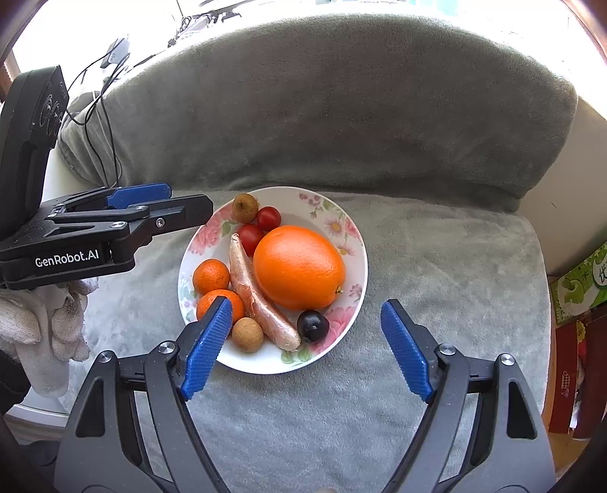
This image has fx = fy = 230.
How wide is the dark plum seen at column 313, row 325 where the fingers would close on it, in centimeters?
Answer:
Probably around 2.4cm.
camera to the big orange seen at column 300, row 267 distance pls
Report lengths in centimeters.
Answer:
I'd estimate 16.1cm.
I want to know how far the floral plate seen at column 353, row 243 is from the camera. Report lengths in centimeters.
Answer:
20.0cm, roughly.
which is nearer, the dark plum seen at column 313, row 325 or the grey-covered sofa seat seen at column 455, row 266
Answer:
That would be the dark plum.
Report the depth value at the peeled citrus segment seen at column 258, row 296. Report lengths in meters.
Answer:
Somewhere near 0.179m.
